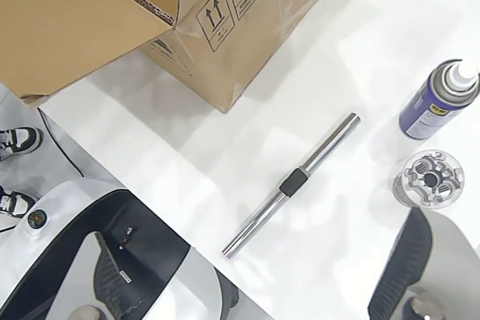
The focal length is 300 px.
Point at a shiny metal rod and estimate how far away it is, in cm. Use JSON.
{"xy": [300, 175], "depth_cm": 35.3}
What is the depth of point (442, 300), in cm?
7.9
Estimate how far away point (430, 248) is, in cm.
8.4
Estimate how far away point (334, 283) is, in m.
0.35
